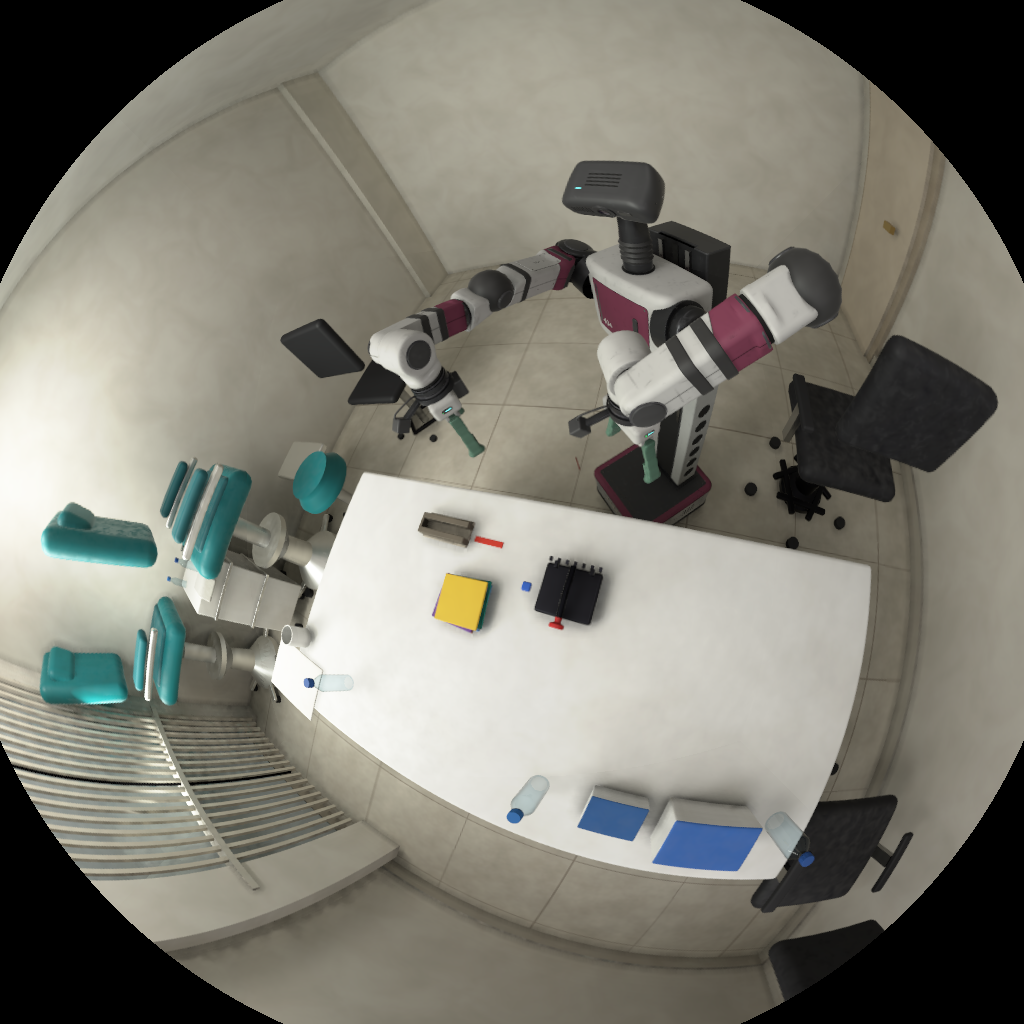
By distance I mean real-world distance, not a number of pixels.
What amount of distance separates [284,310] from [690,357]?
281.4 cm

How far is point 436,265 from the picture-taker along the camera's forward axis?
3.044 metres

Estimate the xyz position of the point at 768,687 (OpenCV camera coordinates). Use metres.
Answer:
(0.604, 0.413, 0.558)

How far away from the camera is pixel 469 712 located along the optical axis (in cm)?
77.5

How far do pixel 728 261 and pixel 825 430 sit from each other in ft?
2.844

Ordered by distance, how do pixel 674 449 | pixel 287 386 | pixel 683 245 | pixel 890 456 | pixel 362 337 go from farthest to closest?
1. pixel 362 337
2. pixel 287 386
3. pixel 674 449
4. pixel 890 456
5. pixel 683 245

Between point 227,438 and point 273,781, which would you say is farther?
point 227,438

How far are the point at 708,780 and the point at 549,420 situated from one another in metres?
1.881

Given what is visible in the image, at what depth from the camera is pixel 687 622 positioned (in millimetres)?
692

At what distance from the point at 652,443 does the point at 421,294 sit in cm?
367.7

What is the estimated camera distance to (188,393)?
1.364m

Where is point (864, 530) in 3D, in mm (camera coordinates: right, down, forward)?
(1872, 98, 1090)

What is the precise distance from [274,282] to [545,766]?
3.134m

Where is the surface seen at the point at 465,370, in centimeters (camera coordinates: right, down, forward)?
(-35.3, -107.4, 239.7)

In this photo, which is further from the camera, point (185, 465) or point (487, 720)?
point (185, 465)

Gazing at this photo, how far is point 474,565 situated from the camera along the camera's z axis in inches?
36.57

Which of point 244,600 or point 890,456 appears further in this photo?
point 244,600

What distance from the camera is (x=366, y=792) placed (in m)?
1.436

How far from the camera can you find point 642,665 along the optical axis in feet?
2.270

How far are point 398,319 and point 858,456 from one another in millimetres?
3690

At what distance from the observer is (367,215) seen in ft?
6.875

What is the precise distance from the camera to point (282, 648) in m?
1.058

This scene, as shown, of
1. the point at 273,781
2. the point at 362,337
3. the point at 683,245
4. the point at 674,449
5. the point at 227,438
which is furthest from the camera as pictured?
the point at 362,337
